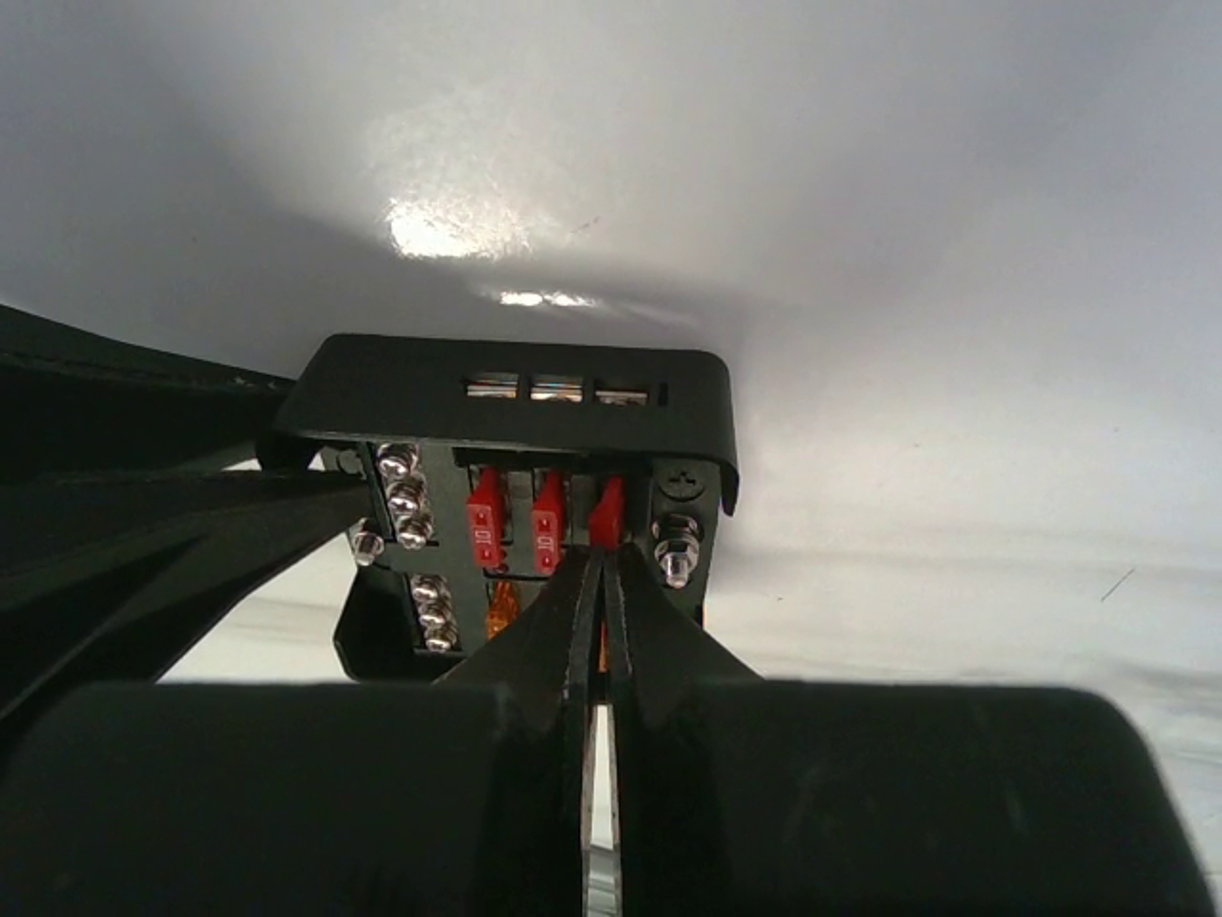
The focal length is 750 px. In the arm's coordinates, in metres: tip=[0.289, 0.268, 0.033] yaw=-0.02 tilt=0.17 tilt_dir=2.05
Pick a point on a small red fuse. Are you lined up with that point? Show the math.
Small red fuse: at (485, 505)
Where the gripper would land: (593, 517)
Gap right in the image: about -0.020 m
Gap up in the image: about 0.009 m
Image right, in the arm's axes = (cos(yaw), sin(yaw)) = (cos(-0.02), sin(-0.02)) = (1.000, -0.020)
Image up, in the arm's axes = (-sin(yaw), cos(yaw)) = (0.020, 1.000)
Move = gap right * image right + gap up * image up = -0.020 * (1.000, -0.020) + 0.009 * (0.020, 1.000) = (-0.020, 0.009) m
New position = tip + move = (0.289, 0.268) + (-0.020, 0.009) = (0.269, 0.277) m
Length of the move = sqrt((-0.020)^2 + 0.009^2) = 0.022 m
Lined up (within 0.02 m)? 0.022 >= 0.02, so no
